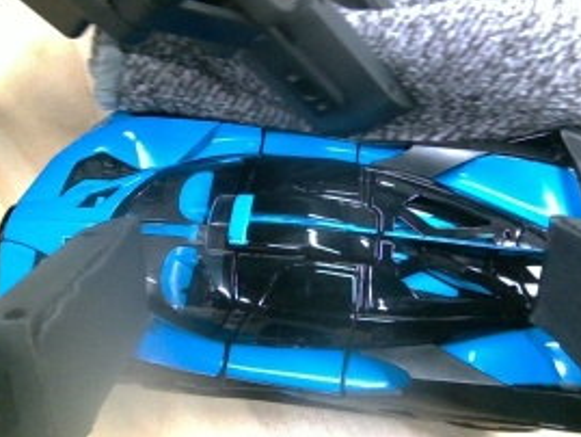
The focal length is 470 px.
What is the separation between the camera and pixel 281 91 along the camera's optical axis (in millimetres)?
111

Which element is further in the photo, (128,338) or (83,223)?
(83,223)

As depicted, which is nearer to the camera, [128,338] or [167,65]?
[128,338]

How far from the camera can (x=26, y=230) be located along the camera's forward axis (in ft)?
0.359

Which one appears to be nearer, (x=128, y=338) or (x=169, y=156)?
(x=128, y=338)

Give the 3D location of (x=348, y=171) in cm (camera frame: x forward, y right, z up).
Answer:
(10.8, 1.3, 1.1)

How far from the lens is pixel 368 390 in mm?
92

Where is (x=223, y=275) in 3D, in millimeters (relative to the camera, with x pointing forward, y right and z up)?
(98, -14, -12)

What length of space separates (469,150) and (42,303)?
94 millimetres

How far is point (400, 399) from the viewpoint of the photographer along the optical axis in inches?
3.60

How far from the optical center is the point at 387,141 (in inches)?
4.59

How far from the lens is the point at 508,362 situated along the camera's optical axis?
0.090m

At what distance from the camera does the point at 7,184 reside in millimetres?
140

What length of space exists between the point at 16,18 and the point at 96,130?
85 mm

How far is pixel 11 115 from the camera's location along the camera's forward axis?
15.2cm

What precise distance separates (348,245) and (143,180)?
5.4 centimetres

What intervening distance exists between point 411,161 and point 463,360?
4.6cm

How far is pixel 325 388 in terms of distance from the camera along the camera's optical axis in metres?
0.093

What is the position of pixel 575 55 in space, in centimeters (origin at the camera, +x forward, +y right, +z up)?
(10.4, 6.4, 3.7)

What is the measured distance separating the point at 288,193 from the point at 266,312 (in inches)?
1.01

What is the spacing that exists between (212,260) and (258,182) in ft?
0.065
